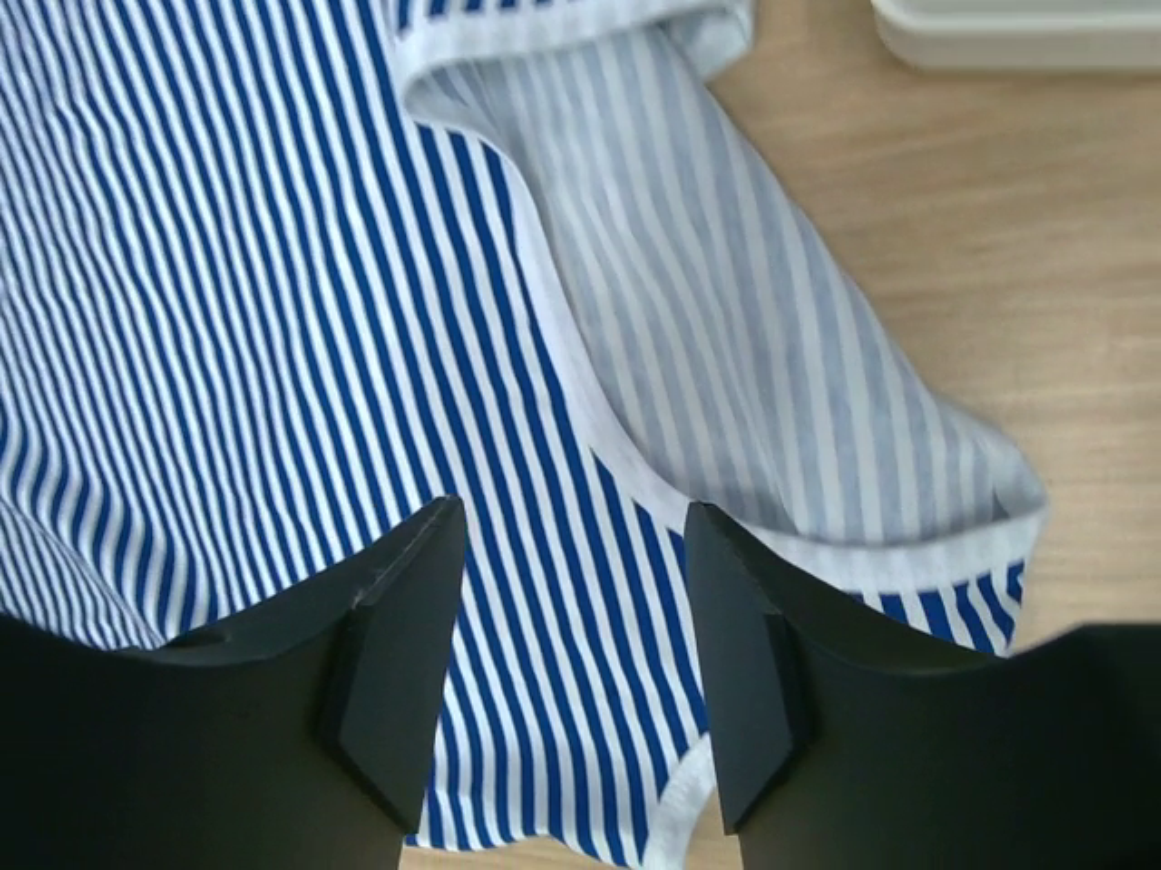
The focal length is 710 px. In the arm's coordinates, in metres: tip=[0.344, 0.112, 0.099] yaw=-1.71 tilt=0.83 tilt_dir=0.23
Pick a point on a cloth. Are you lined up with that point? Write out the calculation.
Cloth: at (349, 261)
Going straight down, the gripper lands at: (667, 464)
Gap right in the image ≈ -0.116 m
Gap up in the image ≈ 0.066 m
Image right, in the arm's axes = (cos(yaw), sin(yaw)) = (cos(-1.71), sin(-1.71)) = (-0.139, -0.990)
Image up, in the arm's axes = (-sin(yaw), cos(yaw)) = (0.990, -0.139)
Move = gap right × image right + gap up × image up = -0.116 × (-0.139, -0.990) + 0.066 × (0.990, -0.139) = (0.081, 0.106) m
Target = tip + move = (0.344, 0.112) + (0.081, 0.106) = (0.425, 0.218) m
Distance to move = √(0.081² + 0.106²) = 0.133 m
Lined up (within 0.02 m)? 0.133 ≥ 0.02, so no
